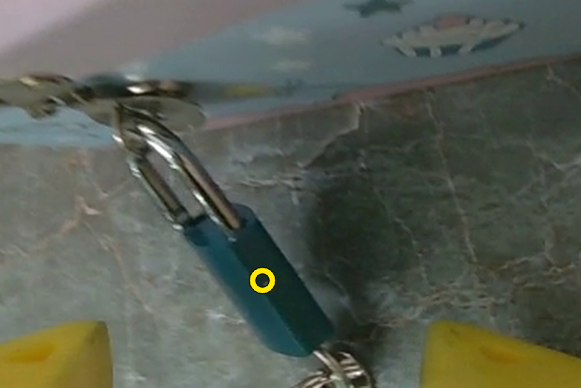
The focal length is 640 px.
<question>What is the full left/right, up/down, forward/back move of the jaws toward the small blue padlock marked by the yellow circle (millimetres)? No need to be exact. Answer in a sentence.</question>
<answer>It's 1 millimetre left, 2 millimetres up and 13 millimetres forward.</answer>
